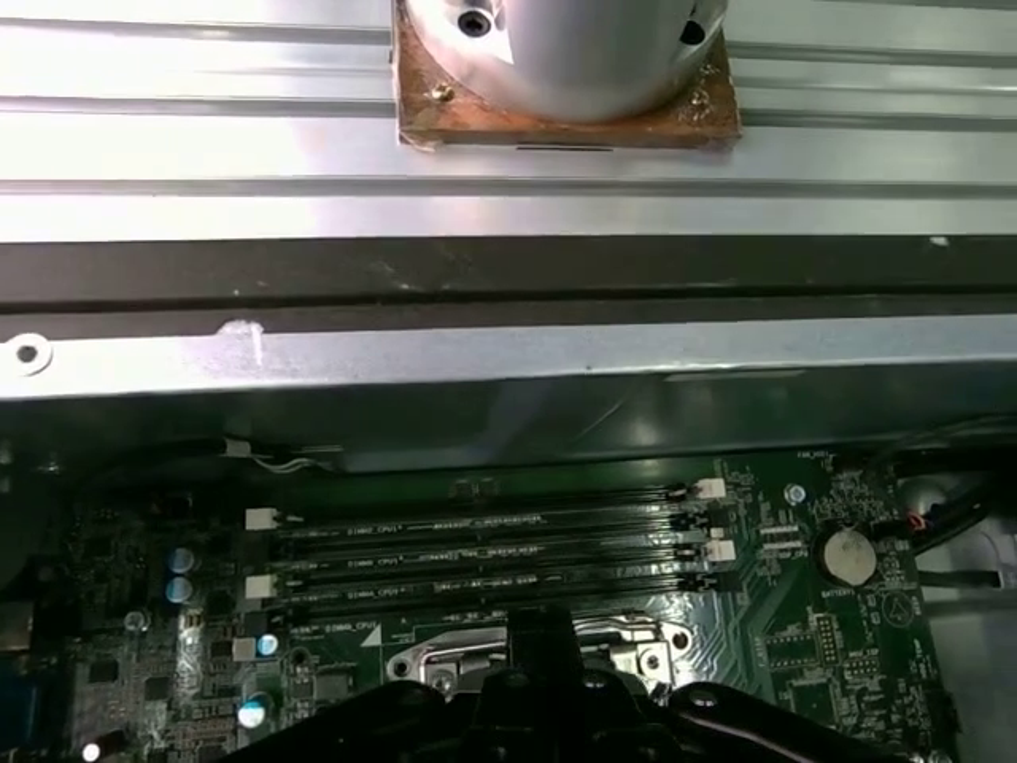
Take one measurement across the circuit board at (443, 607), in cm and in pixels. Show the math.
True size ≈ 28.9 cm
Edge pixels: (79, 609), (921, 605)
Size in pixels = √((921 − 79)² + (609 − 605)²) = 842 px
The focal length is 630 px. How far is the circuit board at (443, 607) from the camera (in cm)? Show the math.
Distance = focal length × true size ÷ size in pixels = 630 × 28.9 ÷ 842 = 21.6 cm
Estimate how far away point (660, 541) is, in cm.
22.0
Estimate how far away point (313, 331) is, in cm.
7.5
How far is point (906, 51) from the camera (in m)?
0.33
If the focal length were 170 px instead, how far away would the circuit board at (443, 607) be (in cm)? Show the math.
Distance = focal length × true size ÷ size in pixels = 170 × 28.9 ÷ 842 = 5.8 cm
